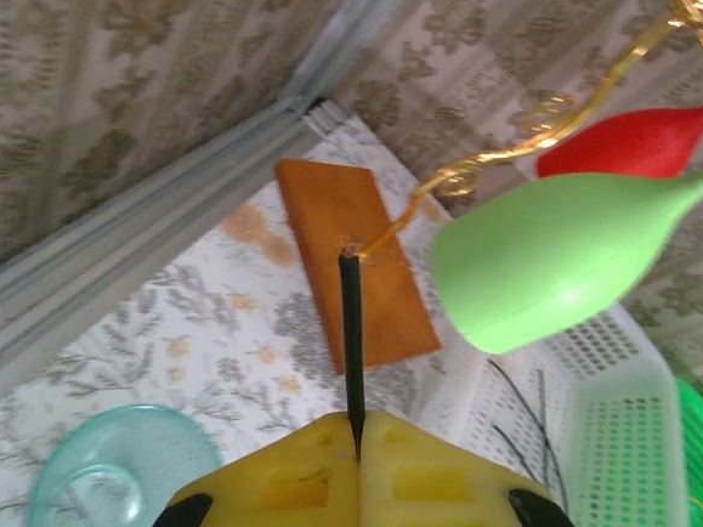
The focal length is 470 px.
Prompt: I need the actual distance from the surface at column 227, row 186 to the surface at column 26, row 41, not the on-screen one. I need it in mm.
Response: Looks like 239 mm.

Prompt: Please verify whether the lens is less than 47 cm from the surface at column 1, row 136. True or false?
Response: True.

